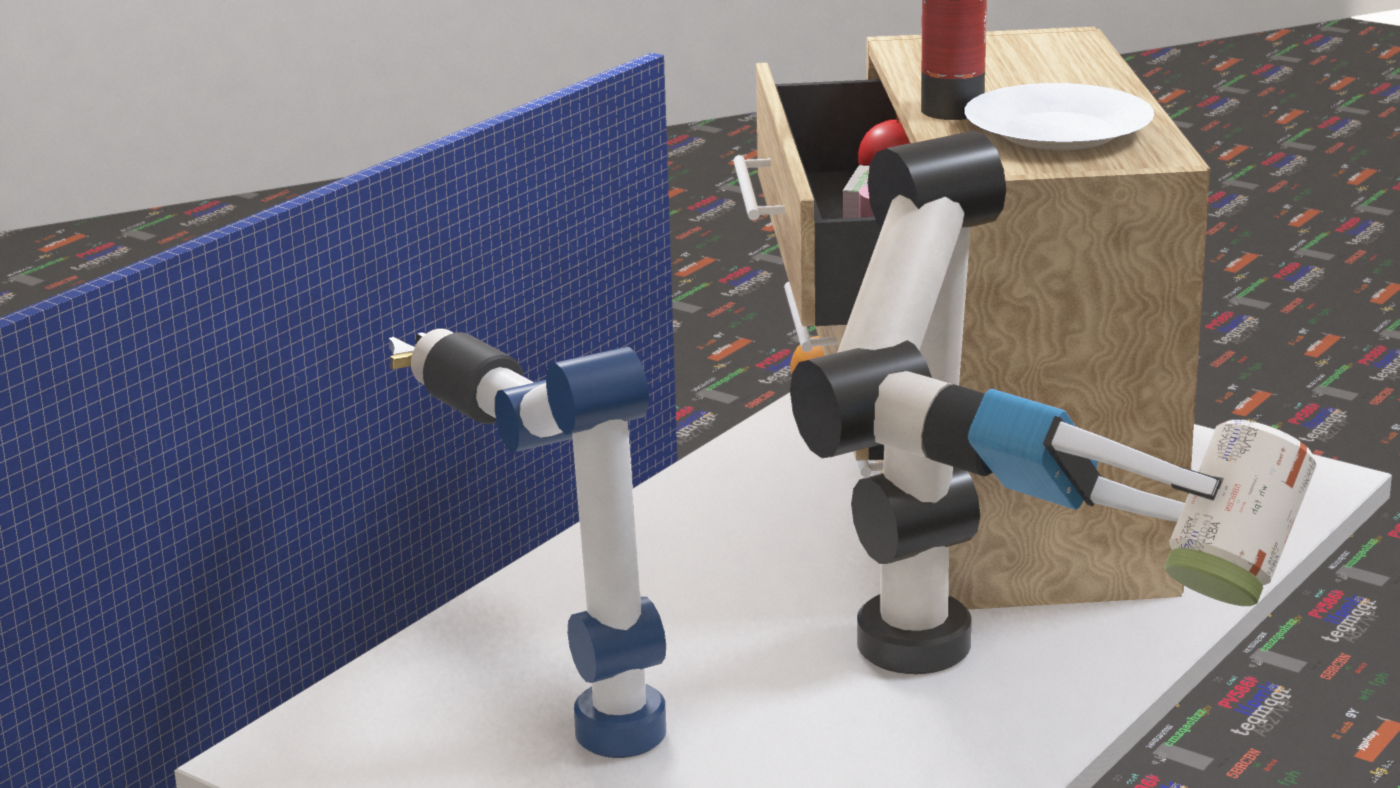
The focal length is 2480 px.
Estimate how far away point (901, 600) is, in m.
2.23
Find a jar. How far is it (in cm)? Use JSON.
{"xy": [1241, 513], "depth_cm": 176.1}
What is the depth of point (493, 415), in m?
2.36
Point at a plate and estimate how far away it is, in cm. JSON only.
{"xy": [1059, 115], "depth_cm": 231.4}
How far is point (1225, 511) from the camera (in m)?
1.76
